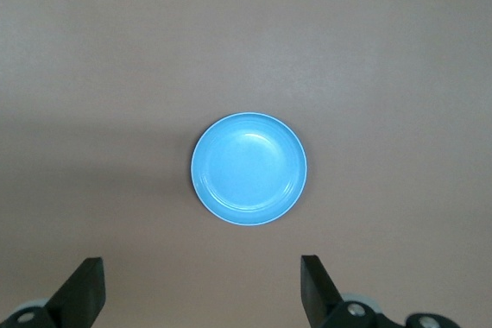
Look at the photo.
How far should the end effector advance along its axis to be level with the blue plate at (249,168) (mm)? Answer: ~422 mm
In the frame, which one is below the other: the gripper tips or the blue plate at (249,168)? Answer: the gripper tips
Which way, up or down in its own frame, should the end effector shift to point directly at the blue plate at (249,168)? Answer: down
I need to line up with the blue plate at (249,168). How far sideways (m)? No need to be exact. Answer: right: 0.06 m
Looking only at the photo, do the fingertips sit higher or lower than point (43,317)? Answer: higher
